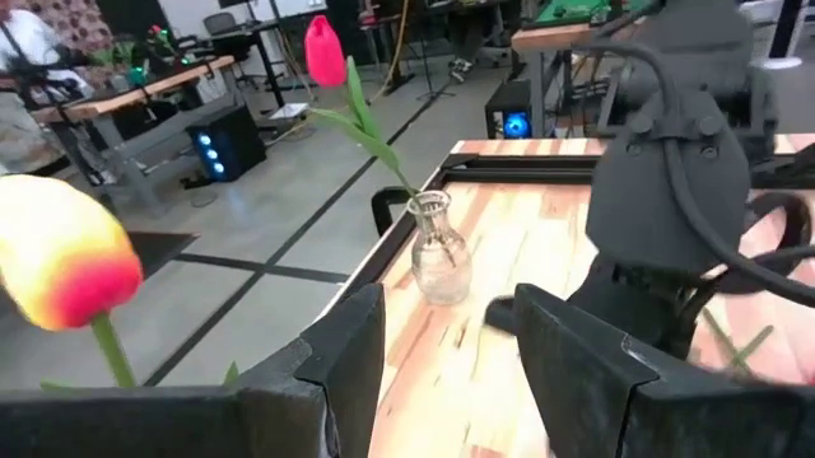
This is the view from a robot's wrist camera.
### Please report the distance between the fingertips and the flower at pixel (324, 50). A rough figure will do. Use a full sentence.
From the end effector fingertips to the flower at pixel (324, 50) it is 27 centimetres.

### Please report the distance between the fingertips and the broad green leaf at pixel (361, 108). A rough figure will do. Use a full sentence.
From the end effector fingertips to the broad green leaf at pixel (361, 108) it is 28 centimetres.

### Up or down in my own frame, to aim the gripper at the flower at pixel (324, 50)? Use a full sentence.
For pointing at the flower at pixel (324, 50), the required vertical shift in the gripper frame is up.

